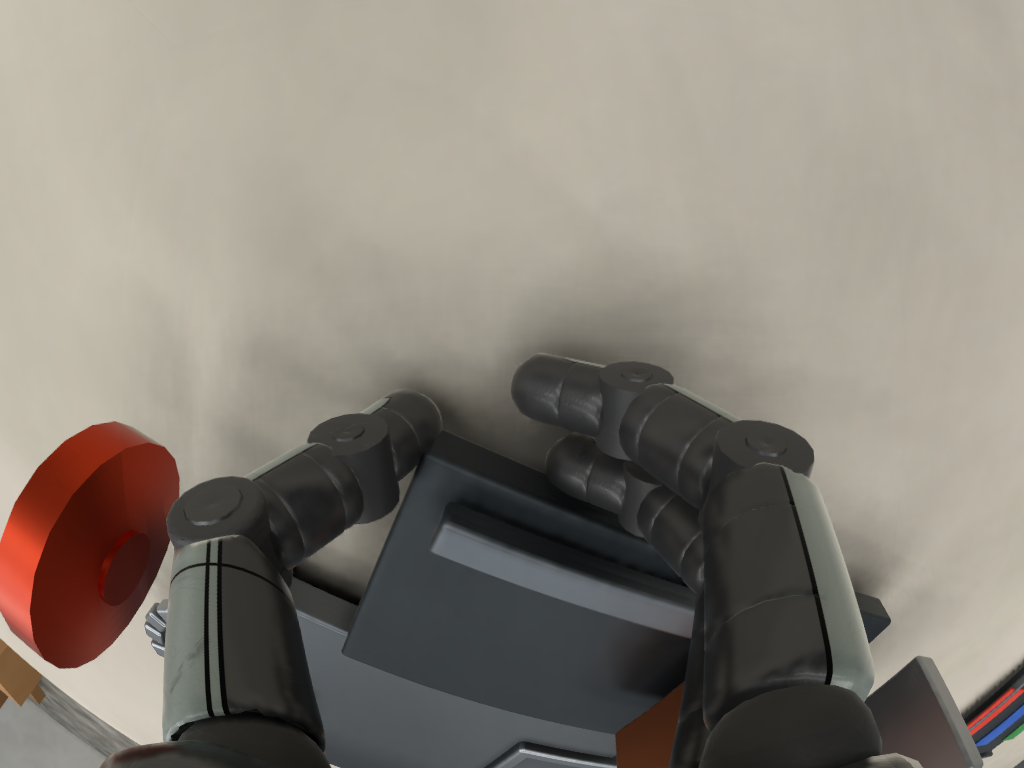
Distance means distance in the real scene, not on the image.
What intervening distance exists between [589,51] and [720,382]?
8.8cm

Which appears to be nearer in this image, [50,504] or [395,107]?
[50,504]

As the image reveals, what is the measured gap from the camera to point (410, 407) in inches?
4.60

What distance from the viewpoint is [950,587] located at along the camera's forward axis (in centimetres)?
15.5

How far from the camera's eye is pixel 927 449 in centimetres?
12.7

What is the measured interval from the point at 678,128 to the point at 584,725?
20.2cm

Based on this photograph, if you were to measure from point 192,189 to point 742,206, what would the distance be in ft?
0.473

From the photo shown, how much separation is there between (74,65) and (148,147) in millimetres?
53

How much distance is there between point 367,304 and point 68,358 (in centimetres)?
13.5

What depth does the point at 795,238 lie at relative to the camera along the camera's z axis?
107mm

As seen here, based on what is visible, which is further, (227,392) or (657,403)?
(227,392)

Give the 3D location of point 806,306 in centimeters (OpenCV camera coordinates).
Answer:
(7.7, -2.0, 11.4)

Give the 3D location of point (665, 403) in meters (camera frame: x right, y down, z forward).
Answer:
(0.029, 0.004, 0.090)

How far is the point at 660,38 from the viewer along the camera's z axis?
9.1 cm

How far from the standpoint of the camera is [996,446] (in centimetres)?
12.5

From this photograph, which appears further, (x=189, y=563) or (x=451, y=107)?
(x=451, y=107)

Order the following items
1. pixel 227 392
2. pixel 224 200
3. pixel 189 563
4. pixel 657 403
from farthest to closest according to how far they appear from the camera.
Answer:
pixel 227 392 → pixel 224 200 → pixel 657 403 → pixel 189 563

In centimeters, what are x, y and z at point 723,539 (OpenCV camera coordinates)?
(2.8, 2.1, 6.1)

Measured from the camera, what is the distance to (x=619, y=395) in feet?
0.319

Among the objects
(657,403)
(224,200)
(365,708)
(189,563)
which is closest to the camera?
(189,563)

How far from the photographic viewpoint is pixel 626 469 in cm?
11.1

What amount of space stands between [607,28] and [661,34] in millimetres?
12

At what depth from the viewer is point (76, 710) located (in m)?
2.764
